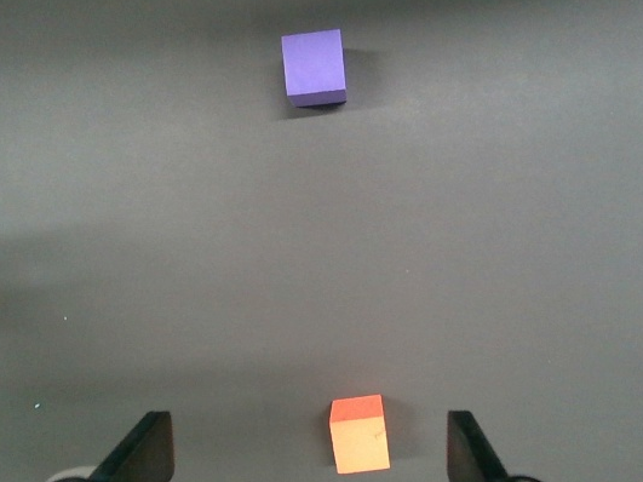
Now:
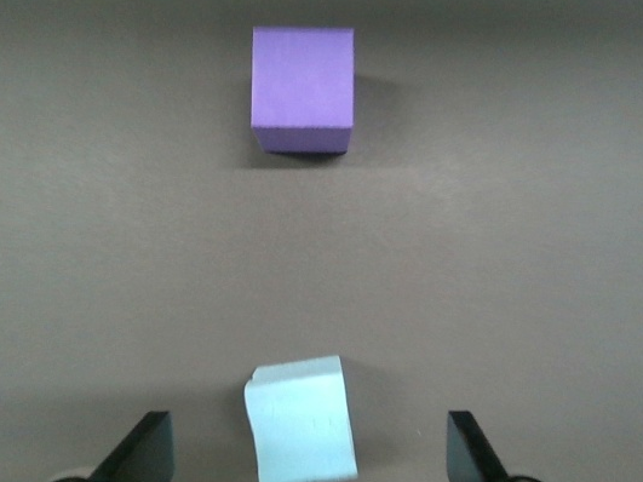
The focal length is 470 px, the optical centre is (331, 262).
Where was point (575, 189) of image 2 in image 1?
[498, 107]
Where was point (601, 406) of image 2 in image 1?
[521, 246]
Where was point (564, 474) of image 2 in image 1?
[500, 289]
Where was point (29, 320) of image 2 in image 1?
[169, 227]
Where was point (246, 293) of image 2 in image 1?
[294, 197]
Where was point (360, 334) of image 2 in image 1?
[366, 215]
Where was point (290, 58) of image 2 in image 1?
[304, 51]
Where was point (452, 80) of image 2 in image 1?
[410, 44]
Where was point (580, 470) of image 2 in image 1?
[510, 286]
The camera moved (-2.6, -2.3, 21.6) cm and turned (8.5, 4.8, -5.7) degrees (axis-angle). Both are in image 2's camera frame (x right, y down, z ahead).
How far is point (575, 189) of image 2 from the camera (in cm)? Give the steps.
Match in image 1: (498, 107)
Lens distortion: small
Corrected for the turn = (498, 107) rotated by (-8.5, -4.8, 5.7) degrees = (460, 198)
Shift in x = 460 - 575 = -115 px
Pixels from centre = 460 - 331 = 129 px
Depth = (focal length · move right - pixels from centre · move ahead) / shift = (470 · (-2.6) - 129 · 21.6) / (-115) = (-1222 - 2786.4) / (-115) = -4008.4 / (-115) = 34.9 cm
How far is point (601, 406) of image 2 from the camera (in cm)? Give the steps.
Match in image 1: (521, 246)
Lens distortion: small
Corrected for the turn = (521, 246) rotated by (-8.5, -4.8, 5.7) degrees = (475, 332)
Shift in x = 475 - 601 = -126 px
Pixels from centre = 475 - 331 = 144 px
Depth = (focal length · move right - pixels from centre · move ahead) / shift = (470 · (-2.6) - 144 · 21.6) / (-126) = (-1222 - 3110.4) / (-126) = -4332.4 / (-126) = 34.4 cm
